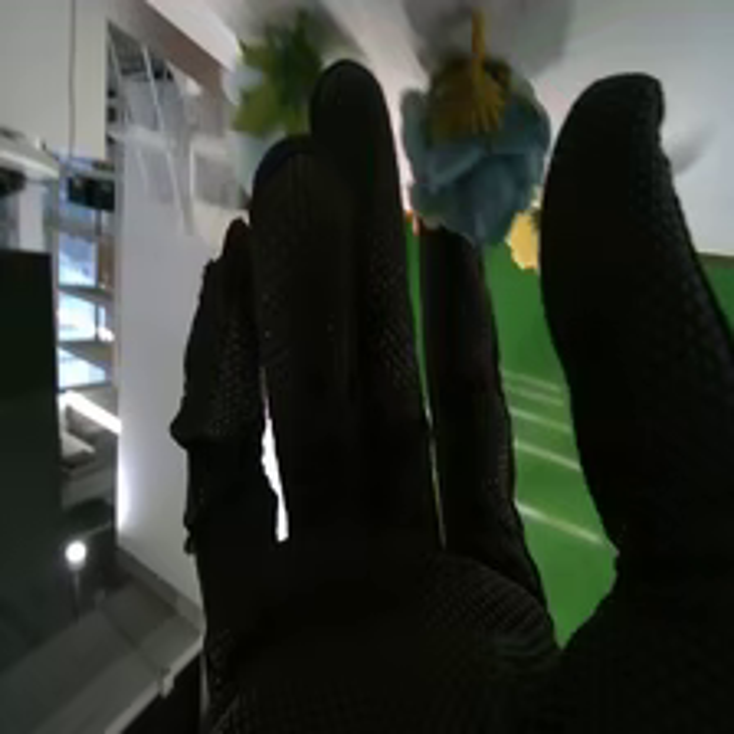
### what is distance of pixel 519,342 to the camera
(in centimetres)
118.4 centimeters.

### Of pixel 217,175 and pixel 581,555, which is a longer way from the camera?
Pixel 217,175.

### How far off is pixel 37,368 from whoever took this picture in centimetres?
70.5 centimeters.

### Need depth of pixel 588,568 from the camera. (in centimetres)
113.8 centimeters.

### How far does pixel 37,289 lie from the point of view of this shot in centimetres?
70.0 centimeters.

### Give the 3D distance separating pixel 581,555 and pixel 37,368. (in centimetres)
140.7 centimeters.

### If I drew a straight line from pixel 591,594 to pixel 519,342, how long would it be in centimetres?
49.0 centimeters.

### Please determine how far apart pixel 37,289 and pixel 217,175 are. (in centimetres)
209.1 centimeters.

